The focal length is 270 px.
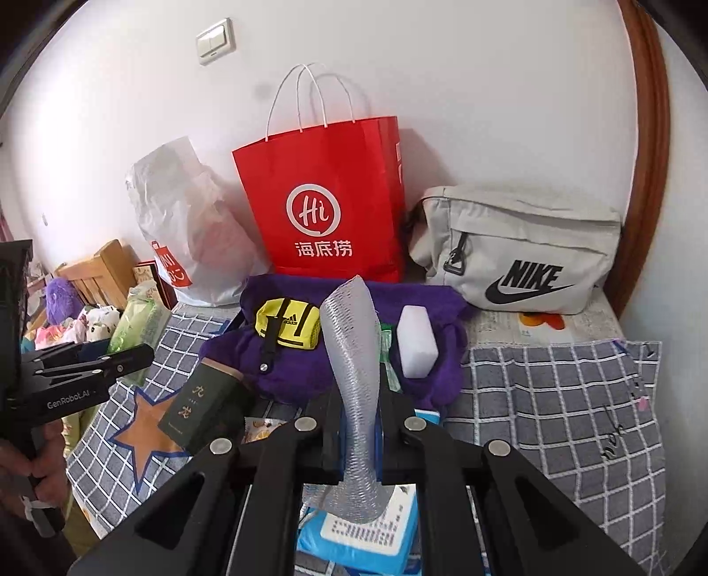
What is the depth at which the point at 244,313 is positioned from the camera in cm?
42.2

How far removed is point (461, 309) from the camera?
1.136 feet

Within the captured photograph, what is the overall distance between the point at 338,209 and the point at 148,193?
12.30 inches

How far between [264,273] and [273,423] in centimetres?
29.3

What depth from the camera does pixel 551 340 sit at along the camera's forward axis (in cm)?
32.7

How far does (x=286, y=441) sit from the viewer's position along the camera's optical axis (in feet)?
0.222

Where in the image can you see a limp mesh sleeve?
(354, 377)

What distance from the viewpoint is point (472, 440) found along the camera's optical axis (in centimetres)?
25.1

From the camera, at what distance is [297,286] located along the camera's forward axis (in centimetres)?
46.8

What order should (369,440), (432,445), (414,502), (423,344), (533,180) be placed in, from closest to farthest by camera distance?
(432,445) → (369,440) → (414,502) → (423,344) → (533,180)

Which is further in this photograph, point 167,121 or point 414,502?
point 167,121

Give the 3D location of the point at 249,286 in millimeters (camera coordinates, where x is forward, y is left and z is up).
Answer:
(433, 186, 26)

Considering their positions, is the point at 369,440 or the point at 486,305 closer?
the point at 369,440

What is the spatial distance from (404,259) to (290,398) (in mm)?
276

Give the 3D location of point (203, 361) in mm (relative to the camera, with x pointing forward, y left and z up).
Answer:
(315, 208, -80)

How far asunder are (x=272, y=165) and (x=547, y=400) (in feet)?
1.594

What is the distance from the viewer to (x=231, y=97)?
37.0cm

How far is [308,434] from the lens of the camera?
73 millimetres
